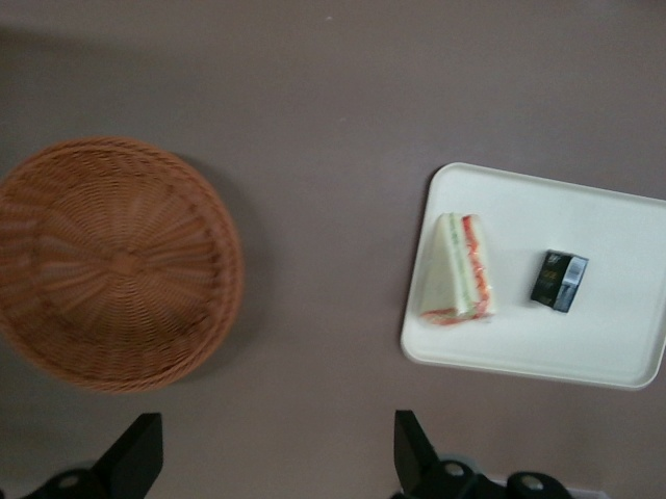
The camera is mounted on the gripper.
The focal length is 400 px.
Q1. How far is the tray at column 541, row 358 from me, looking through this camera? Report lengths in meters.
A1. 0.555

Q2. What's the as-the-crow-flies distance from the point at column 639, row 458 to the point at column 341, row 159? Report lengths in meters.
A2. 0.604

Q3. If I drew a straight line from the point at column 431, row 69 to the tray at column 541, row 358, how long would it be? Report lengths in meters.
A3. 0.414

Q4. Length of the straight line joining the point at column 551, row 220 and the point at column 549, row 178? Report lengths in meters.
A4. 0.056

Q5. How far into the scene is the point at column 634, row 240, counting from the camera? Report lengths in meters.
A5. 0.546

